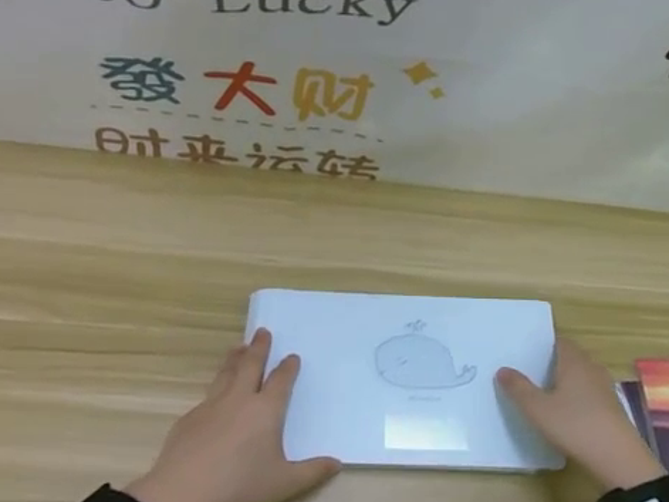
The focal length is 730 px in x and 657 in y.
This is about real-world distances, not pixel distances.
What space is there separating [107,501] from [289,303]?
21.5 centimetres

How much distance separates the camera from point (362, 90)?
57.6cm

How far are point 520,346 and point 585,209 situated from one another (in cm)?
20.6

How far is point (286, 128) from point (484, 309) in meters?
0.234

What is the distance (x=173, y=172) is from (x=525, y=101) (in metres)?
0.318

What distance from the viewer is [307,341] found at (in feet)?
1.819

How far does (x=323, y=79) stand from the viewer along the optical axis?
1.861 feet

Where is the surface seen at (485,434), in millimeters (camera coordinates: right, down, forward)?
(108, 145, 514)

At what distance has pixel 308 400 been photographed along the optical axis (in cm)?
53.1

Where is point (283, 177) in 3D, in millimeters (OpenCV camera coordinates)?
(-45, -75, 681)

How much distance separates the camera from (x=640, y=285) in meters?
0.632

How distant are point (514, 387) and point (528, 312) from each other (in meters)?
0.089

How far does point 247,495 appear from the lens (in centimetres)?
43.4

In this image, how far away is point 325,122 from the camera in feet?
2.010

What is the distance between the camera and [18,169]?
0.671 meters

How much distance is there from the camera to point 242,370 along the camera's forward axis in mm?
506

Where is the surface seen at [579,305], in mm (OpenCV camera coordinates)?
(212, 53, 616)

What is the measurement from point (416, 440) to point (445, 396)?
4.1 cm
